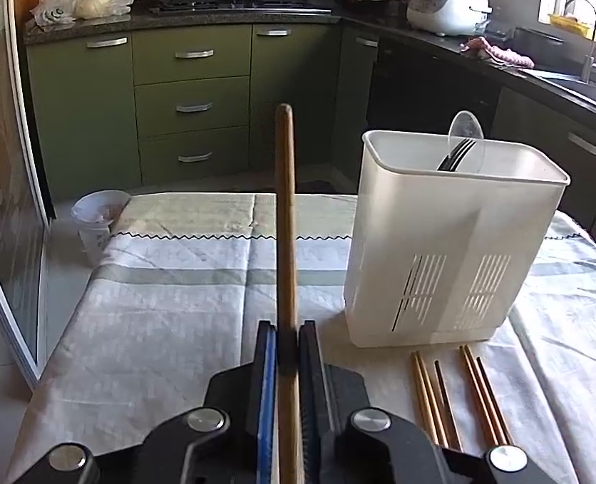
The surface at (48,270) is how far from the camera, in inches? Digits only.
55.7
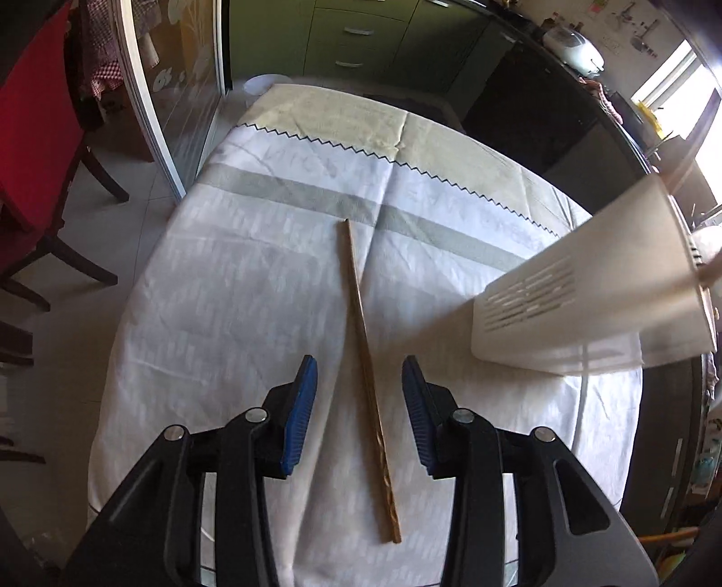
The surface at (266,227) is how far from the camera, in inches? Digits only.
7.0
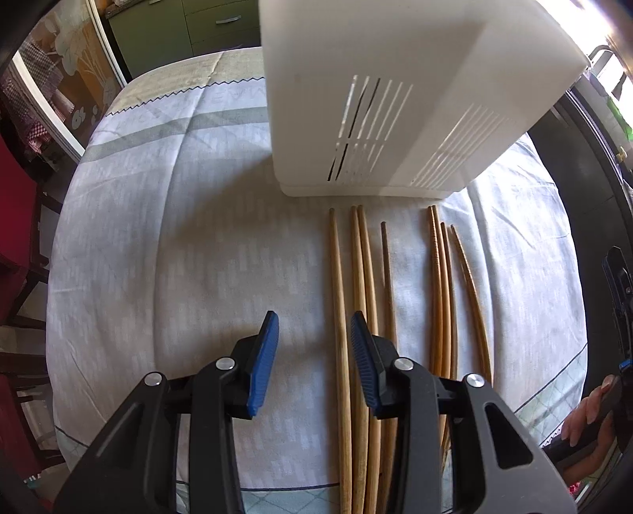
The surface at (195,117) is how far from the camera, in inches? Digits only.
6.8
